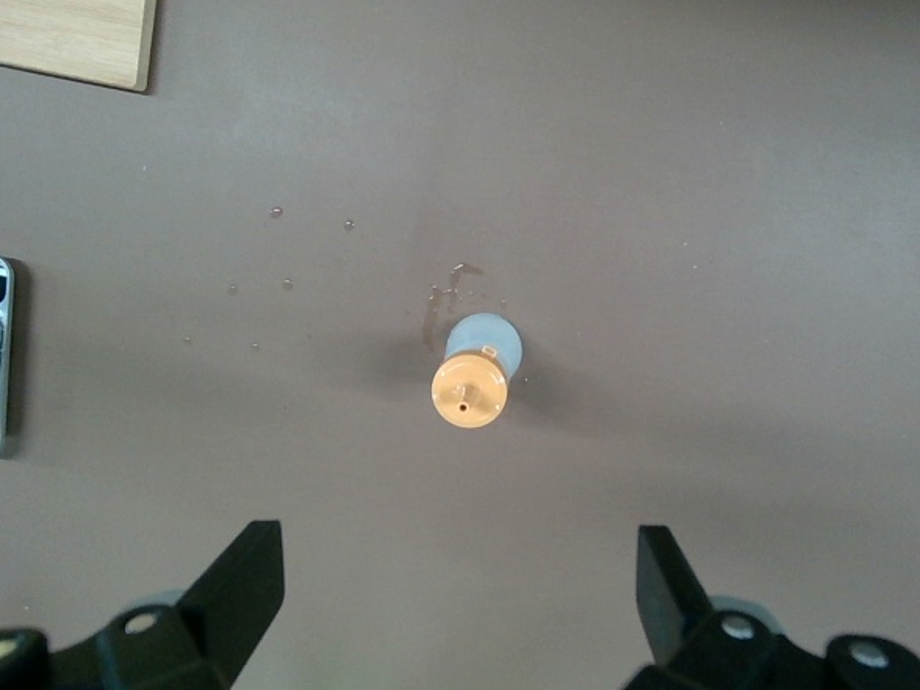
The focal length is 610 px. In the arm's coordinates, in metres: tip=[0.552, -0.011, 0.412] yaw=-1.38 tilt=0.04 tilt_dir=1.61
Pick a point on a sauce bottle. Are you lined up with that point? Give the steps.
Sauce bottle: pixel (474, 379)
Where the gripper would land: (505, 337)
Error right in the image ≈ -0.018 m
Error up in the image ≈ -0.012 m
Image right, in the arm's axes = (cos(yaw), sin(yaw)) = (cos(-1.38), sin(-1.38)) = (0.190, -0.982)
Image up, in the arm's axes = (-sin(yaw), cos(yaw)) = (0.982, 0.190)
Move = error right · image right + error up · image up = -0.018 · (0.190, -0.982) + (-0.012) · (0.982, 0.190) = (-0.015, 0.015) m
Goal = tip + move = (0.552, -0.011) + (-0.015, 0.015) = (0.537, 0.004) m
Length of the move = √((-0.015)² + 0.015²) = 0.021 m
Lined up (within 0.02 m)? 0.021 ≥ 0.02, so no
